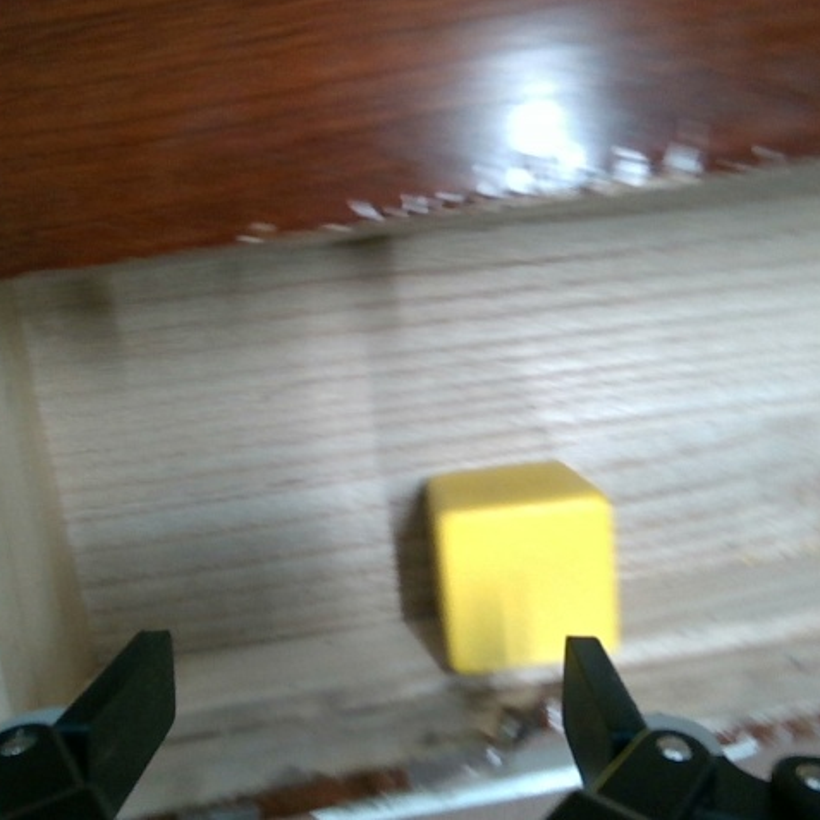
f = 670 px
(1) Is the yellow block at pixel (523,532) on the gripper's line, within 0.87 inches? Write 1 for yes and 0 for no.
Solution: 0
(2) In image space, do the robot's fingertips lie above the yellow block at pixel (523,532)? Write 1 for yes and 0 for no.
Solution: 0
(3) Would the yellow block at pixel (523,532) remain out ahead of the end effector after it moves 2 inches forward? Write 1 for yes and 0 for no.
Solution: 0
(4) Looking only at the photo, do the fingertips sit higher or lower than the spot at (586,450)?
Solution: lower
